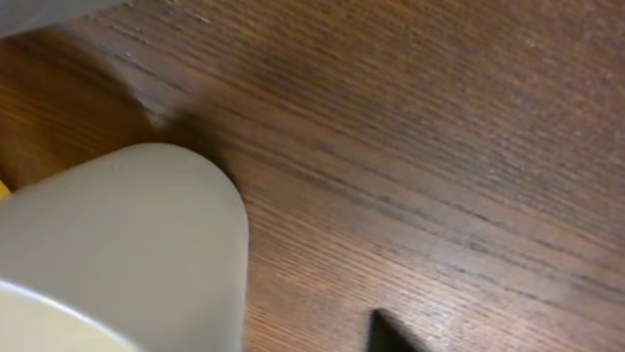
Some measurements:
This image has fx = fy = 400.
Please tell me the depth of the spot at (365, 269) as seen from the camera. about 14.6 cm
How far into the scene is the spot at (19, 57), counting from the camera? about 12.4 cm
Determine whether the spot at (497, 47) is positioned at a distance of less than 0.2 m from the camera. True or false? true
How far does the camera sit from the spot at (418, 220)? about 13.7 cm
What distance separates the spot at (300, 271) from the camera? about 14.8 cm
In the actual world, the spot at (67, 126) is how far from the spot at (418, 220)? about 12.3 cm
